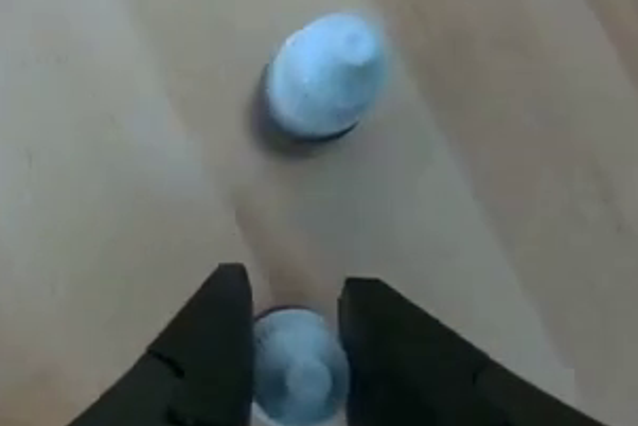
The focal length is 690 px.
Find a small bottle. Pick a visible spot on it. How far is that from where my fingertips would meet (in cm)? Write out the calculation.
Where the fingertips would meet: pixel (304, 300), depth ≈ 11.0 cm
Small bottle: pixel (327, 68), depth ≈ 10.0 cm
Ahead = object depth − fingertip depth = 10.0 − 11.0 = -1.0 cm
Right of the fingertips ≈ 0.2 cm
Down from the fingertips ≈ -3.5 cm
Straight-line distance = √(ahead² + right² + down²) = √((-1.0)² + 0.2² + (-3.5)²) = 3.6 cm
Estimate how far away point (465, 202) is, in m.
0.14
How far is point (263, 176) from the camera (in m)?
0.14
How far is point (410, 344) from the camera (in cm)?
7.9
